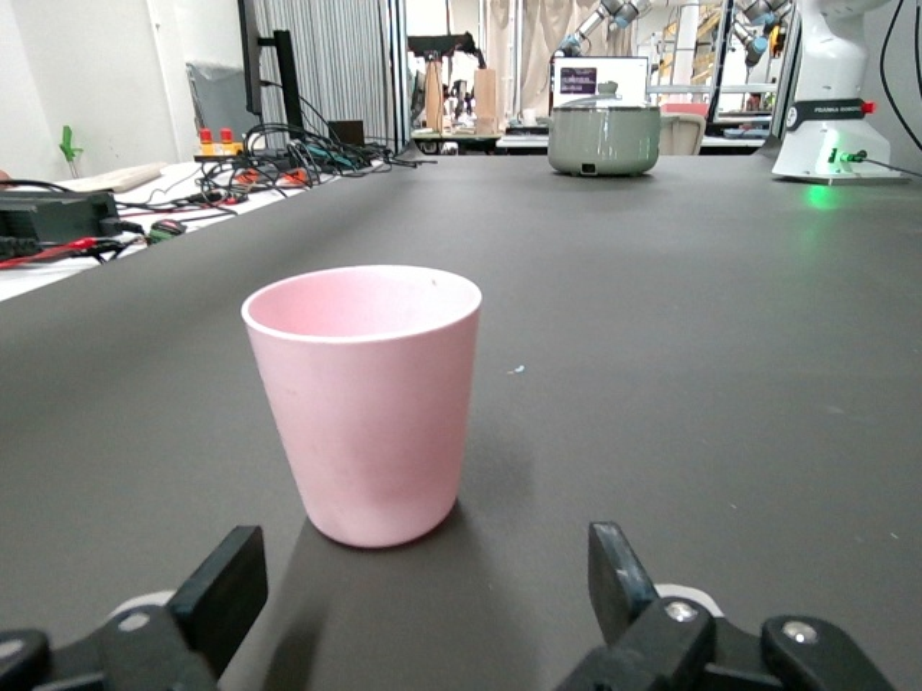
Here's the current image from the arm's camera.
How far to the side of the end effector does the pink cup at (x=363, y=349) lie, in mm?

left 17 mm

